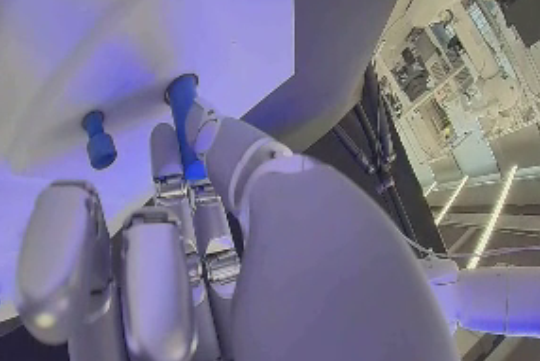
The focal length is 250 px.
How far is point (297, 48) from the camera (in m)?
0.20
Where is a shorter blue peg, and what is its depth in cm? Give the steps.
Pixel: (99, 140)
Opposite edges: (91, 110), (105, 167)
Apparent span = sqrt((105 - 91)**2 + (167 - 110)**2) = 59 px
Physical span ~ 2.4 cm
Distance = focal length * physical span / apparent span = 250 * 2.4 / 59 = 10.2 cm
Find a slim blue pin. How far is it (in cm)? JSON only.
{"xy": [180, 118], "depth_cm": 12.7}
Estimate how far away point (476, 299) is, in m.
0.33
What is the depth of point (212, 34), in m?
0.12
